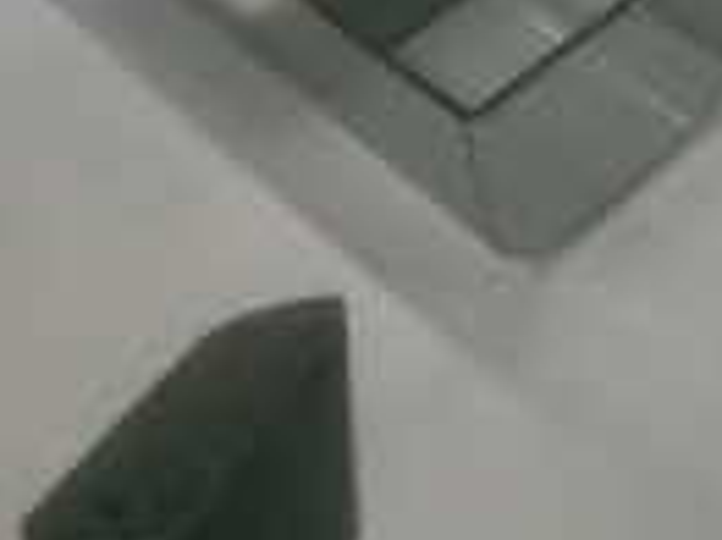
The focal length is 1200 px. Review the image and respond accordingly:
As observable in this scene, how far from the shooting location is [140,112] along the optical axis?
252 millimetres

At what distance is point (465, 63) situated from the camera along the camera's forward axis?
24.0 centimetres

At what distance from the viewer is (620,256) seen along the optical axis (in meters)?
0.210

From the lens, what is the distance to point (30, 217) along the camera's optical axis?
24.2 centimetres

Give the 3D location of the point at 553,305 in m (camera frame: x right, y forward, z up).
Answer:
(0.034, 0.207, -0.006)

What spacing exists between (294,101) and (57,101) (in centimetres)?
4.8

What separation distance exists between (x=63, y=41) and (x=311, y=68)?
72 mm

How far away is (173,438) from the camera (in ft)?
0.261

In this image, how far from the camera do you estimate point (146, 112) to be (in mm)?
251

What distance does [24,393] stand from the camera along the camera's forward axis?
220mm

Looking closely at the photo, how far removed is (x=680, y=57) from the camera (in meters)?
0.203

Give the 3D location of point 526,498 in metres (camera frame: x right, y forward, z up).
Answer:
(0.026, 0.188, -0.036)

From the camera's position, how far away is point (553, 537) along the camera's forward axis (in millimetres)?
183

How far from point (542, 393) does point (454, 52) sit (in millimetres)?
78

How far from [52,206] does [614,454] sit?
0.387ft

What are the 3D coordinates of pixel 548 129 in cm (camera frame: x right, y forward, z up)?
(3.0, 18.6, 2.2)
